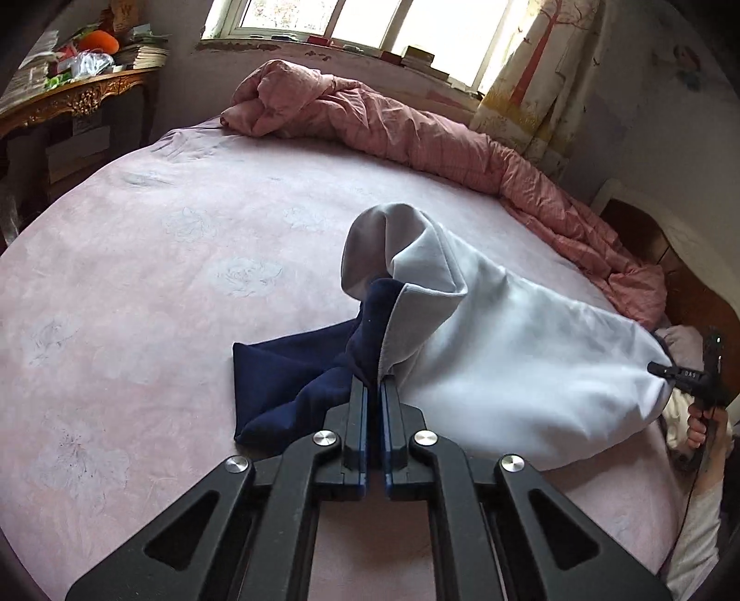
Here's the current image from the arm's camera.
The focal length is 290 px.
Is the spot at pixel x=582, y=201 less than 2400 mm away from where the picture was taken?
Yep
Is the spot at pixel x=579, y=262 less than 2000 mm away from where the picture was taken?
Yep
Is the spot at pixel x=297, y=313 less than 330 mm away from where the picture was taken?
Yep
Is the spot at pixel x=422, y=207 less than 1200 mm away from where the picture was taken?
Yep
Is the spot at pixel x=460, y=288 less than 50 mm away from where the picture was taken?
Nope
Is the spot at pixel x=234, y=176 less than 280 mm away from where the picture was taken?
Nope
